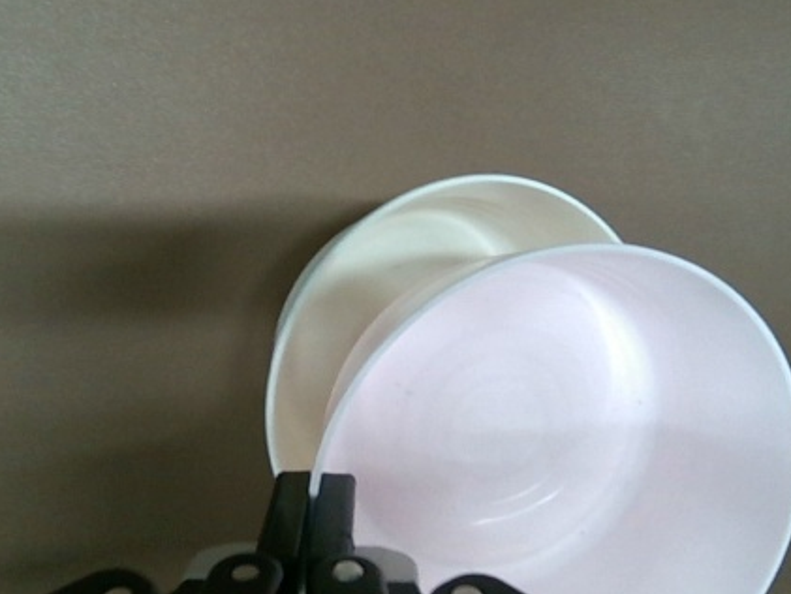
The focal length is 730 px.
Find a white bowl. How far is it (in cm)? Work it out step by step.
Pixel: (401, 262)
Opposite edges: (267, 392), (549, 186)
Size in pixels = sqrt((549 - 267)^2 + (392 - 186)^2) = 349 px
Physical size ≈ 11.3 cm
Depth = focal length * physical size / size in pixels = 730 * 11.3 / 349 = 23.6 cm
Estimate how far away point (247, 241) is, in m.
0.223
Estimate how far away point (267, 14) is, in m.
0.218
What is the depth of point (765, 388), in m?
0.174
